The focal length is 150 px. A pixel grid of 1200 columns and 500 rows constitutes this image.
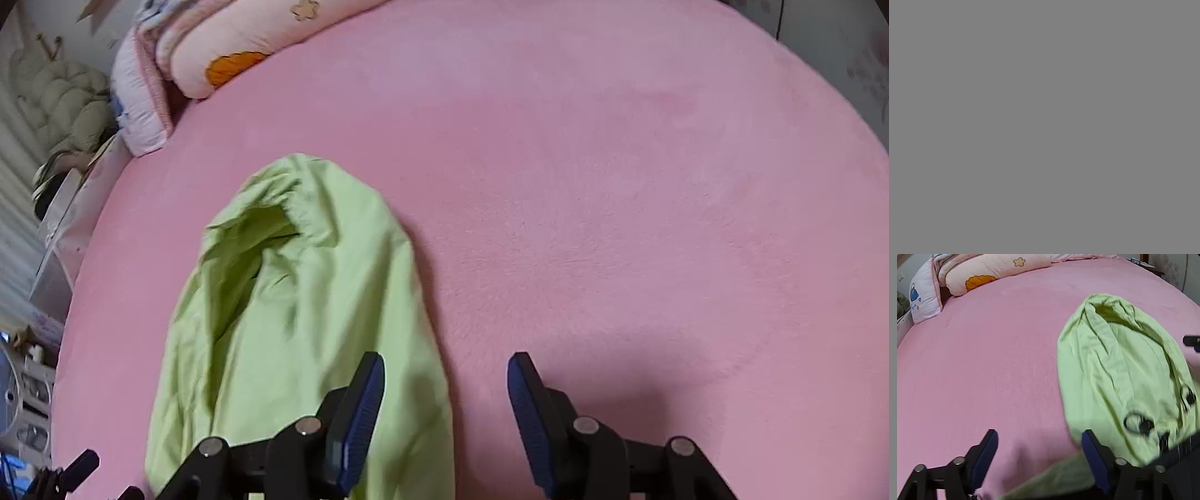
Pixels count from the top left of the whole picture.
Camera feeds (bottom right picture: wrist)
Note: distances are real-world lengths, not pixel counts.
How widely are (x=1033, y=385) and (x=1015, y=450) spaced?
9.3cm

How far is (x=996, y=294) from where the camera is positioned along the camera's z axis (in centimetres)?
48.3

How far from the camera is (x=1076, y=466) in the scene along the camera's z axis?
134 mm

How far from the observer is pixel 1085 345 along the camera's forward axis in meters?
0.20

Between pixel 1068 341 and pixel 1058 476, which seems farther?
pixel 1068 341

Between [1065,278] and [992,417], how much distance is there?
0.56 meters

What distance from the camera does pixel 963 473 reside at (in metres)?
0.06

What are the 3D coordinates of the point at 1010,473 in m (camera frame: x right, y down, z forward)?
(-0.042, 0.110, 0.140)

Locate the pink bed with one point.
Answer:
(981, 366)

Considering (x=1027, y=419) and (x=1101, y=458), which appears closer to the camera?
(x=1101, y=458)

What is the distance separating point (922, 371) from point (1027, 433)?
35.3cm

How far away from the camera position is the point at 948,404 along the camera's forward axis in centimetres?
21.3

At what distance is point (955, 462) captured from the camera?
6.0 centimetres

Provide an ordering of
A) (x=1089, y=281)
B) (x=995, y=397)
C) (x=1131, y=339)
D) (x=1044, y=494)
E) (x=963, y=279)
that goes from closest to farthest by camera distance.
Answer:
(x=1044, y=494)
(x=1131, y=339)
(x=995, y=397)
(x=1089, y=281)
(x=963, y=279)

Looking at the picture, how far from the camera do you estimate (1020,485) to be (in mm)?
128

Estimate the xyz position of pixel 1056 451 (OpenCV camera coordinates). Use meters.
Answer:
(0.011, 0.083, 0.150)

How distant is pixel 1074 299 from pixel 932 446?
0.46 meters

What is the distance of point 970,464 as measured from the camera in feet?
0.20
